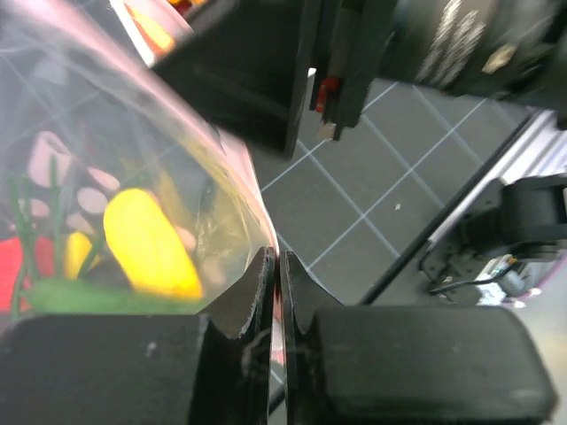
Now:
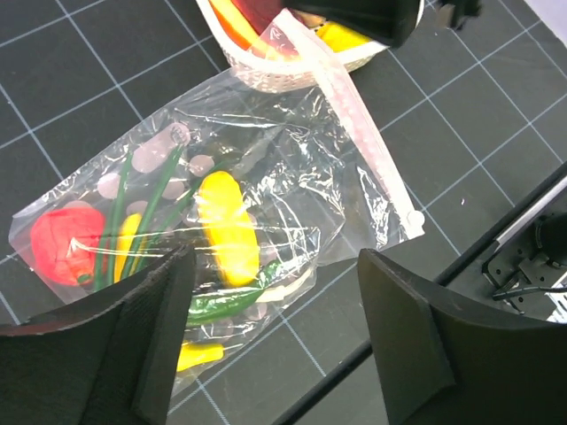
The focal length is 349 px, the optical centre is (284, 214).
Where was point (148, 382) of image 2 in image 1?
on the gripper
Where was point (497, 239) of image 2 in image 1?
[429, 238]
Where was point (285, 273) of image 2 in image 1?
hidden
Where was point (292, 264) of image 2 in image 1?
hidden
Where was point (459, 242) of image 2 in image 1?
[397, 244]
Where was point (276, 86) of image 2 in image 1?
hidden
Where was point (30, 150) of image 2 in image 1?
out of view
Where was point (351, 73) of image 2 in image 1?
hidden
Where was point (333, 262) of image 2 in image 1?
hidden
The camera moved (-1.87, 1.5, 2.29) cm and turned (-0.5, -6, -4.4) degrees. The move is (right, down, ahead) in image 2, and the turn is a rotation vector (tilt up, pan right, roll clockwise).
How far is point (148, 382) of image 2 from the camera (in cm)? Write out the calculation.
In image 1: it moves with the camera, so can't triangulate
Depth by eye ≈ 9.6 cm
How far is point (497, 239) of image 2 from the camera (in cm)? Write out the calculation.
In image 1: (429, 238)
Lens distortion: small
With the camera's turn undone = (429, 238) rotated by (0.5, 6, 4.4) degrees = (471, 249)
Disparity in x = 471 − 497 = -26 px
Pixels from centre = 471 − 284 = 187 px
Depth = (focal length × move right − pixels from centre × move ahead) ÷ disparity = (349 × (-1.87) − 187 × 2.29) ÷ (-26) = (-652.63 − 428.23) ÷ (-26) = -1080.86 ÷ (-26) = 41.6 cm
